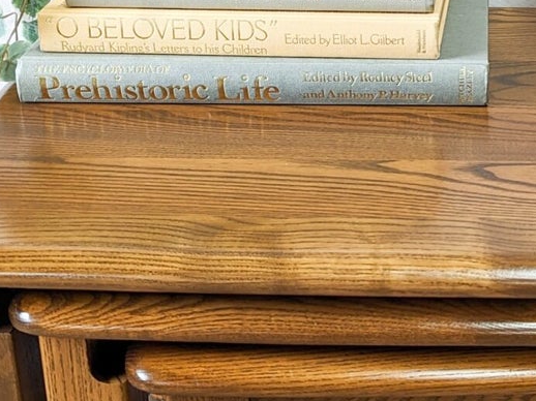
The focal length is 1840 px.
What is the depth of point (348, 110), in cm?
108.4
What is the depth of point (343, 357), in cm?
94.7
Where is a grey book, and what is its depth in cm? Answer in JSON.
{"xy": [275, 70], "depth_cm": 107.5}
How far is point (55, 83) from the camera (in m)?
1.08
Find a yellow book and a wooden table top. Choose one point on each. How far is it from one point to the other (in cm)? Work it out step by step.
Yellow book: pixel (247, 31), depth ≈ 107.6 cm
Wooden table top: pixel (483, 191), depth ≈ 97.9 cm
Gap in the image plane ≈ 16.5 cm
Depth gap = 107.6 - 97.9 = 9.7 cm
Straight-line distance = sqrt(gap in the image plane^2 + depth gap^2) = sqrt(16.5^2 + 9.7^2) = 19.1 cm
